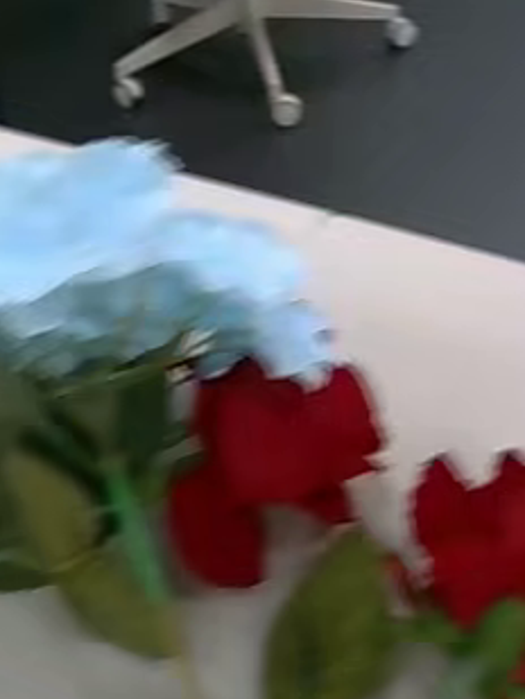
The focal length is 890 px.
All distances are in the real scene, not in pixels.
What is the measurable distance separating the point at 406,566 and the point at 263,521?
5.5 centimetres

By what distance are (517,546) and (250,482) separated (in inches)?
3.98

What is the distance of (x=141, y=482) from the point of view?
1.130ft

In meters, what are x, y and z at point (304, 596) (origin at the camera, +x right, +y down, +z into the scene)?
(0.015, 0.088, 0.321)

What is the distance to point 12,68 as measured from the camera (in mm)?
2310

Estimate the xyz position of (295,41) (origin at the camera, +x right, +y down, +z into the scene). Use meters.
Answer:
(0.078, -0.759, 2.213)

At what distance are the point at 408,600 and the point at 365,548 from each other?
0.082 feet

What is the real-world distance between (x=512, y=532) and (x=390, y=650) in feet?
0.240

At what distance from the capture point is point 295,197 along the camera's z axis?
1.774m

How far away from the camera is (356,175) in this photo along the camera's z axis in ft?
5.895

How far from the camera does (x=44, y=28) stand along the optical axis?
2.466m

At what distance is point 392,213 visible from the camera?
1705mm

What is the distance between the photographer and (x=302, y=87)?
2.062m

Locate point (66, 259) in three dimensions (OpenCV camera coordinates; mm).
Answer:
(-56, -26, 252)

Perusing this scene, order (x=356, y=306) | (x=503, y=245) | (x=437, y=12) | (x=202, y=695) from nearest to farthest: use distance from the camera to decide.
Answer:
(x=202, y=695) < (x=356, y=306) < (x=503, y=245) < (x=437, y=12)

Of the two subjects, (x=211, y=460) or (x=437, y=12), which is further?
(x=437, y=12)

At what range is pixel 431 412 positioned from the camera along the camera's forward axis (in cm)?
38.6

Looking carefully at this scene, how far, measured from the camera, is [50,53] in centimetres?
234.8

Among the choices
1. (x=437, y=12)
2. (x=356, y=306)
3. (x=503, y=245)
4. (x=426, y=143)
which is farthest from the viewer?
(x=437, y=12)

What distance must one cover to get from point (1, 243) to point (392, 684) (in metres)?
0.194

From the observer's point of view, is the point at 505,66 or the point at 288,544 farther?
the point at 505,66

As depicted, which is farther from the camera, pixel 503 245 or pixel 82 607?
pixel 503 245

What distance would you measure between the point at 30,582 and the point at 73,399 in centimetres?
7.3
